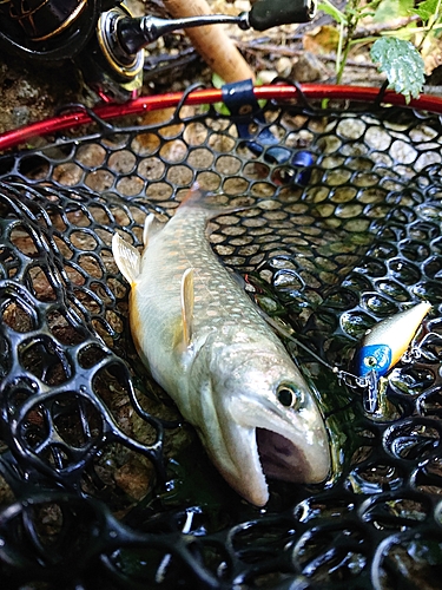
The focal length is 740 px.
What does the fish at (221, 355) measure across?
=> ~5.4 centimeters
Tell me the distance from the viewpoint to the fishing lure at (386, 348).
=> ~33.5 centimeters
The fish at (221, 355) — depth?
=> ~31.9 centimeters
